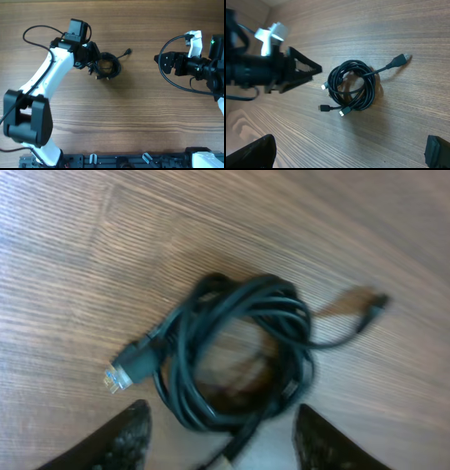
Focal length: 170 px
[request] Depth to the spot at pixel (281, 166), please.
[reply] It's about 0.51 m away.
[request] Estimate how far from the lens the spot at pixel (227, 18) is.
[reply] It's about 0.27 m away.
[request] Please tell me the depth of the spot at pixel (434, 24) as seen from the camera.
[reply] It's 0.33 m away.
